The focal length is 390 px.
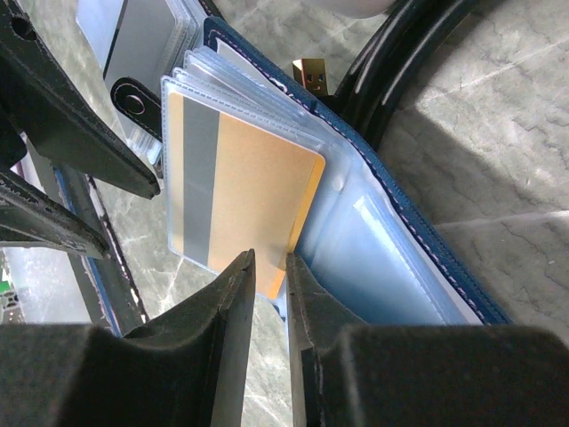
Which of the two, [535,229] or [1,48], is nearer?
[535,229]

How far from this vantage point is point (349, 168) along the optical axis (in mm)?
109

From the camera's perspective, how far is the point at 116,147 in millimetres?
162

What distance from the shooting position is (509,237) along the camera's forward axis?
0.11 m

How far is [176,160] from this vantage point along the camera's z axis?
138 mm

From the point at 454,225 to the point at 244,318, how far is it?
0.07 meters

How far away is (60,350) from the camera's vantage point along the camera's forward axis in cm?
3.2

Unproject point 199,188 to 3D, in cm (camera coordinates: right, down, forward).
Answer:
(-3.1, -0.9, 14.3)

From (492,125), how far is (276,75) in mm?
65

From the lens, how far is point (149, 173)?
0.550ft

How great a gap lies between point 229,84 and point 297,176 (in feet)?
0.12

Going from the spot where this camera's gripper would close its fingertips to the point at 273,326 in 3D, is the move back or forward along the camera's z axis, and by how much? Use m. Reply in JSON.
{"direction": "forward", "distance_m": 0.039}

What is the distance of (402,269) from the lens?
0.10 m

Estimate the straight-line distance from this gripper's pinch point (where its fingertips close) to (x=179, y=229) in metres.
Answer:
0.04

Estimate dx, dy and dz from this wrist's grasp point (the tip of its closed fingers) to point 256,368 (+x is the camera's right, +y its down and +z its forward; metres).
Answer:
(-0.009, 0.064, 0.055)

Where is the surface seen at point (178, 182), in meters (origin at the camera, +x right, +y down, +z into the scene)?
(-0.040, -0.012, 0.145)

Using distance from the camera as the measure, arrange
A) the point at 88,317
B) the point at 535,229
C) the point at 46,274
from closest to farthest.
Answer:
the point at 535,229, the point at 88,317, the point at 46,274

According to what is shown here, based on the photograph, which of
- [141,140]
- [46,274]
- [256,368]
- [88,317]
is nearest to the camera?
[256,368]

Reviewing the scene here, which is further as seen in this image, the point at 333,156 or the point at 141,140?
the point at 141,140

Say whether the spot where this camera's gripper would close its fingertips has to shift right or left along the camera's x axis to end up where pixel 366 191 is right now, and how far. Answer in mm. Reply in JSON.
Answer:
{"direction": "right", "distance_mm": 28}

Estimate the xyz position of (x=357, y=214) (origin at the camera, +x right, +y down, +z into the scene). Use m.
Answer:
(0.021, 0.000, 0.109)

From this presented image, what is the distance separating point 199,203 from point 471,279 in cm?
9.7

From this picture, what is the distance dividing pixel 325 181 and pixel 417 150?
0.104ft

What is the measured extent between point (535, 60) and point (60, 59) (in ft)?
1.23

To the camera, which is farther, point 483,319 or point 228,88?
point 228,88

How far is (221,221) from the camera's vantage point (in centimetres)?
15.0

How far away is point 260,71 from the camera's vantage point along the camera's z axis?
0.12m
